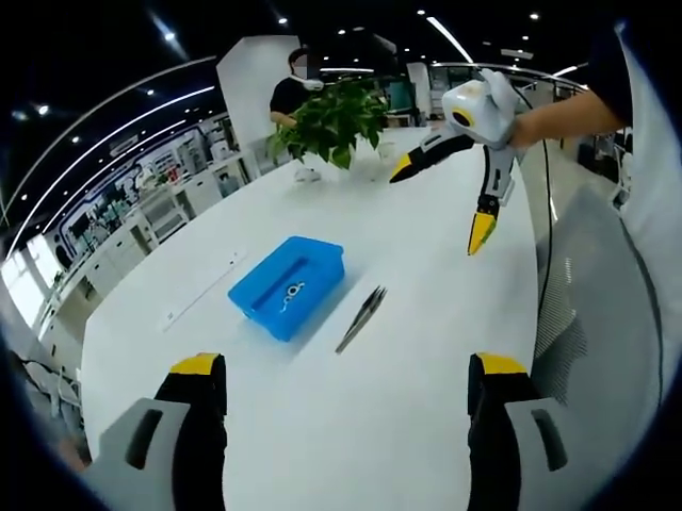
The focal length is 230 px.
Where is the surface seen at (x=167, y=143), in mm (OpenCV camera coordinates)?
(-3774, -2440, 3185)

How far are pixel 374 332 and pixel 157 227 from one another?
2650 mm

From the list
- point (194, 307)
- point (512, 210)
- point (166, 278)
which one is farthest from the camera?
point (166, 278)

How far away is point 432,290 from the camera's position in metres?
0.316

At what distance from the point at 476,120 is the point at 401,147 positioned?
94.9cm

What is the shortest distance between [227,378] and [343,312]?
198 mm

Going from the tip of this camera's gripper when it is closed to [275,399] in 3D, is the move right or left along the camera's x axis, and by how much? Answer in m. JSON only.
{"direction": "left", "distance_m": 0.090}

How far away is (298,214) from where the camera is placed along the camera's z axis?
60.6 cm

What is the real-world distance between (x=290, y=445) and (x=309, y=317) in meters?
0.185

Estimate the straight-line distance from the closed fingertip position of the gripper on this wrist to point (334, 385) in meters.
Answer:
0.150

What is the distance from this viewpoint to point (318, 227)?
20.61 inches

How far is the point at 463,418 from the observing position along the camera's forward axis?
6.62 inches

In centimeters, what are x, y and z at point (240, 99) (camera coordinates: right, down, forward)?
(-164.0, -245.8, 257.1)

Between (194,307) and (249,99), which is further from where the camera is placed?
(249,99)

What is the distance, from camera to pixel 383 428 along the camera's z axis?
0.184m

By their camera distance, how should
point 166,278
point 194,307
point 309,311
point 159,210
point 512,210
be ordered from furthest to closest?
point 159,210 → point 166,278 → point 512,210 → point 194,307 → point 309,311

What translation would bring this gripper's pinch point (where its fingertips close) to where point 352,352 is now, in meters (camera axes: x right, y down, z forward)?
(0.003, 0.059, 0.149)

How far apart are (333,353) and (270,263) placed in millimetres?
194

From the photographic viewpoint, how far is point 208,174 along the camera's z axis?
217.3 cm

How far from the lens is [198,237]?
0.662 meters

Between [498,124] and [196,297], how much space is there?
580 millimetres

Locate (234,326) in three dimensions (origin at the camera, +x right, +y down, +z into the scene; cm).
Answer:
(-18.5, 11.2, 33.2)

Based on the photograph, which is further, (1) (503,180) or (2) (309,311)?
(2) (309,311)

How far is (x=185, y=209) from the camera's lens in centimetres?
206.0

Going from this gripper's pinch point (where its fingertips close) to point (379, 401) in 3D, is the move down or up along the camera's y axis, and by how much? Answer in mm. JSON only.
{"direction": "down", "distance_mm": 97}

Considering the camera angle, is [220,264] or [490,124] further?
[220,264]

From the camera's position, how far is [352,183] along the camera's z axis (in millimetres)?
706
